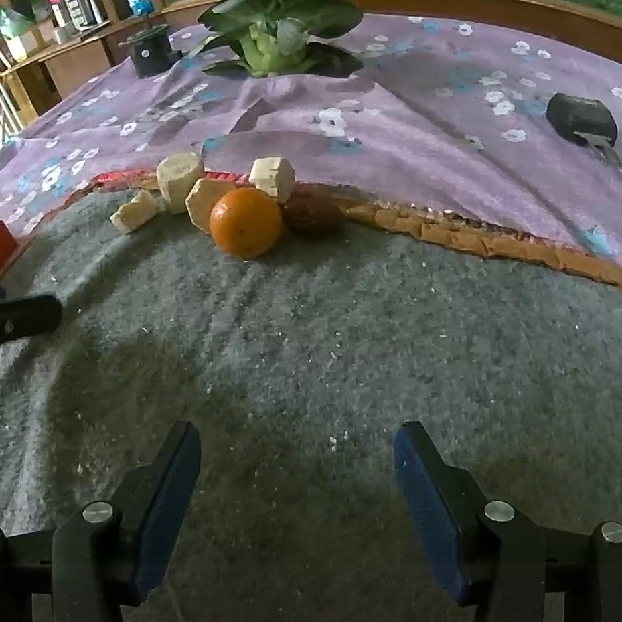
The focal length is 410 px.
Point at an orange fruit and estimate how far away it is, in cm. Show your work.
Pixel: (244, 220)
Endpoints: (213, 207), (278, 239)
Apparent span = sqrt((278 - 213)^2 + (239 - 207)^2) = 72 px
Actual span: about 3.4 cm
Depth = focal length * actual span / apparent span = 410 * 3.4 / 72 = 19.4 cm
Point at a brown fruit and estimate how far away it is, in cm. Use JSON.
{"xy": [307, 214], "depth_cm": 19.3}
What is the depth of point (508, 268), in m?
0.17
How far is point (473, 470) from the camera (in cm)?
12.6
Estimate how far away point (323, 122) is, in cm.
26.8
